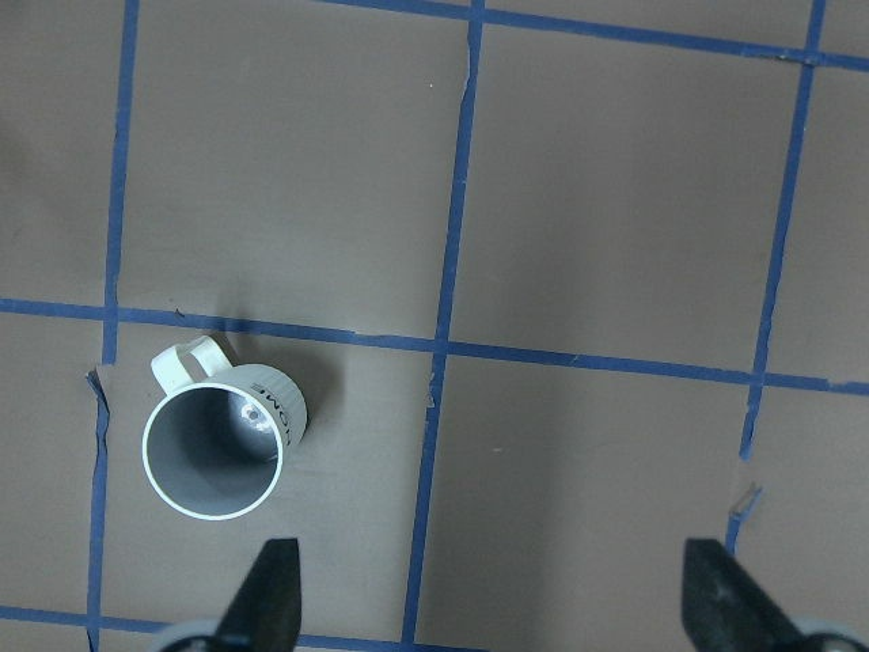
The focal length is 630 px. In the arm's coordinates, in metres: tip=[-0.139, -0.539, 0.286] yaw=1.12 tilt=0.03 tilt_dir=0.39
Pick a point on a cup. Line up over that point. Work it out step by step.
Cup: pixel (219, 443)
Going straight down, the gripper lands at: (447, 360)
Offset right in the image ~ -0.156 m
Offset up in the image ~ -0.053 m
Image right, in the arm's axes = (cos(yaw), sin(yaw)) = (cos(1.12), sin(1.12)) = (0.436, 0.900)
Image up, in the arm's axes = (-sin(yaw), cos(yaw)) = (-0.900, 0.436)
Move = offset right * image right + offset up * image up = -0.156 * (0.436, 0.900) + (-0.053) * (-0.900, 0.436) = (-0.020, -0.164) m
Target = tip + move = (-0.139, -0.539) + (-0.020, -0.164) = (-0.159, -0.703) m
Length of the move = sqrt((-0.020)**2 + (-0.164)**2) = 0.165 m
Lined up to begin with (within 0.02 m)? 0.165 >= 0.02, so no
